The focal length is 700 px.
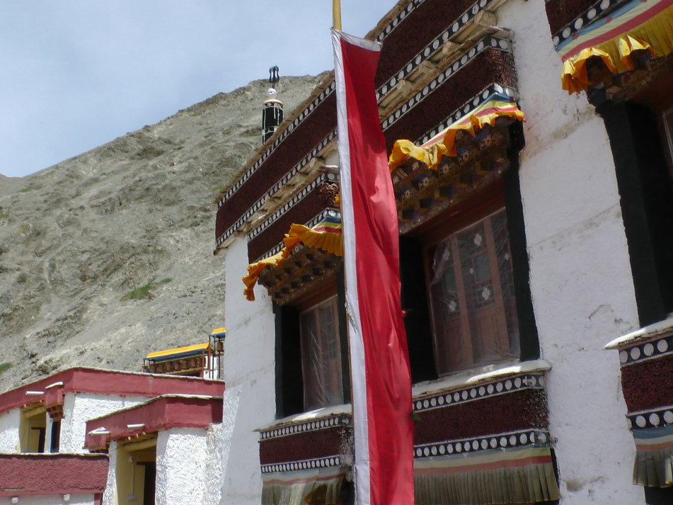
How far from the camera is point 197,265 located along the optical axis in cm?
3963

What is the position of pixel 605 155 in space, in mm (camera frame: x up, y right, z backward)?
(599, 1661, -4332)

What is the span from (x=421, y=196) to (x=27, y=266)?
4370 cm

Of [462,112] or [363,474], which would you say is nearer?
[363,474]

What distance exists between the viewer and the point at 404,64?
6.45 m

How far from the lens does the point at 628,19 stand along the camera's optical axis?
12.6ft

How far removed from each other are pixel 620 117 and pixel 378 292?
180cm

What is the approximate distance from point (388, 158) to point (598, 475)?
3185 mm

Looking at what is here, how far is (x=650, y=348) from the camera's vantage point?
3665mm

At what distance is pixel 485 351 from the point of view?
5321 millimetres

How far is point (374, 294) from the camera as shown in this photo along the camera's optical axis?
12.5 ft

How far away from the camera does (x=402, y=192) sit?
18.9ft

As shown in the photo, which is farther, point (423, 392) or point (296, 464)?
point (296, 464)

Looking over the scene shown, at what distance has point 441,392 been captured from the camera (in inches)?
203

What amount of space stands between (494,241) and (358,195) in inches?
71.6

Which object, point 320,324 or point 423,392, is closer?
point 423,392

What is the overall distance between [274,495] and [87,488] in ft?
14.7

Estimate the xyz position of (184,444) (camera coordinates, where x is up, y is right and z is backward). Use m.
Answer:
(-2.82, -2.23, -10.36)

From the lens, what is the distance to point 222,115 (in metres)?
66.6

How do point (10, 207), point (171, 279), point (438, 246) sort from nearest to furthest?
point (438, 246) < point (171, 279) < point (10, 207)

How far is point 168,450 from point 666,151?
27.2ft

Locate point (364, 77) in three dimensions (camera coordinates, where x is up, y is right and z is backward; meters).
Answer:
(1.05, 0.17, -4.21)

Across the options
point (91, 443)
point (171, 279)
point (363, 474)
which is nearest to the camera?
point (363, 474)
